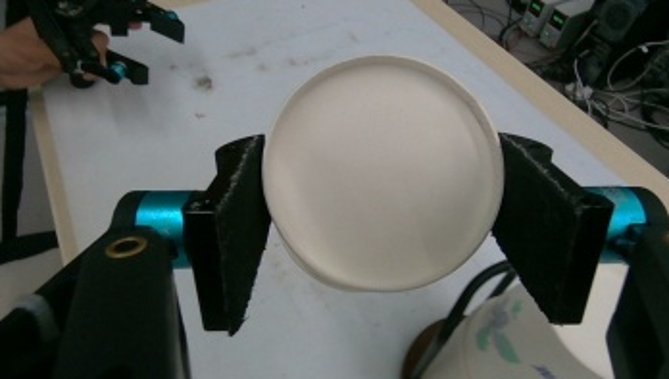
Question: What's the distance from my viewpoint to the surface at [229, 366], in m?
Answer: I'd say 0.314 m.

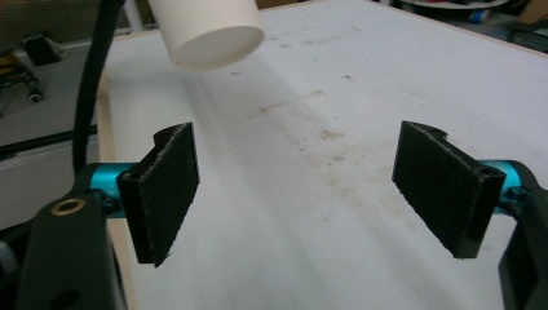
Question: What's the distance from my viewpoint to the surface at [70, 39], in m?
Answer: I'd say 2.509 m.

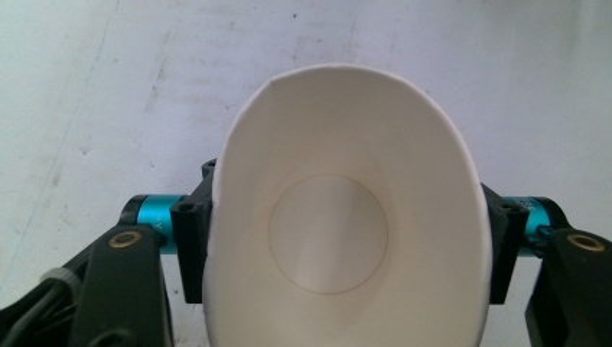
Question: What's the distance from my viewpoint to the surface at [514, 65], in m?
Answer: I'd say 0.163 m.

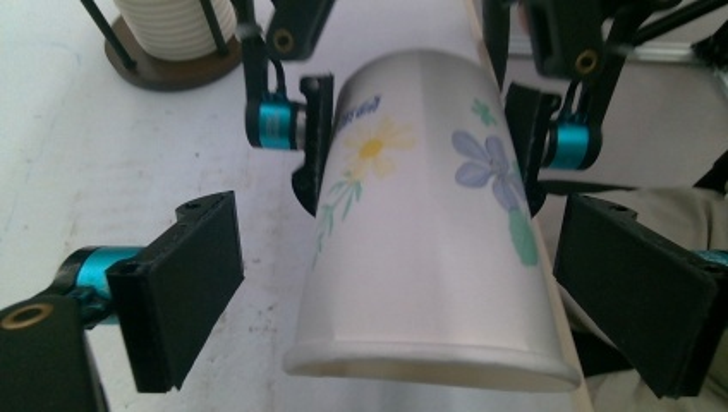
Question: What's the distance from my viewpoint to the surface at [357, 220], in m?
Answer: I'd say 0.075 m.

